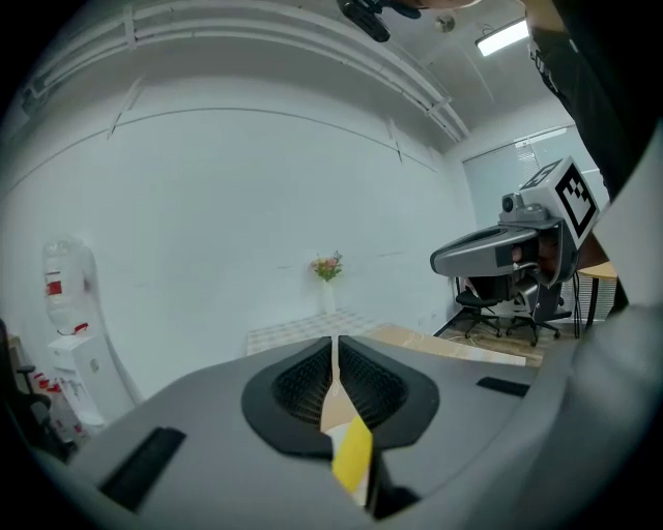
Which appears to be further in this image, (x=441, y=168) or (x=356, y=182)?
(x=441, y=168)

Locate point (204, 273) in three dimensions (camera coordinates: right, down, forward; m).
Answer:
(-0.619, 0.050, 0.635)

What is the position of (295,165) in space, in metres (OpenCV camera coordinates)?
(-0.239, -0.642, 0.907)

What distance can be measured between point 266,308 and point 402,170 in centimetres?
180.7

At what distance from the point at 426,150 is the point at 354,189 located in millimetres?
1815

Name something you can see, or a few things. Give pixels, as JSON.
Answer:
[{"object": "cob", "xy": [352, 462]}]

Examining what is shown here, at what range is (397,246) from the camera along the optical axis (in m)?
1.27

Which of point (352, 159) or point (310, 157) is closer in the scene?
point (310, 157)

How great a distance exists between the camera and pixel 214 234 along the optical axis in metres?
0.67

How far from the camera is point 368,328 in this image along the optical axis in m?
0.68

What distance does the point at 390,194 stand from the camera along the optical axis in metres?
1.31

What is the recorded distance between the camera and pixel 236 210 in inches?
28.68

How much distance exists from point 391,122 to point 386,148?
590 millimetres

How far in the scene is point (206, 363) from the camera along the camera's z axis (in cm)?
58.2

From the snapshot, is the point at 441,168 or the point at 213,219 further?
the point at 441,168

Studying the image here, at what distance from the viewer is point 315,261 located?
92.0 cm

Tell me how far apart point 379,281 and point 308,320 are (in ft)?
1.94

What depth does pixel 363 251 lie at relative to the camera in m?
1.09
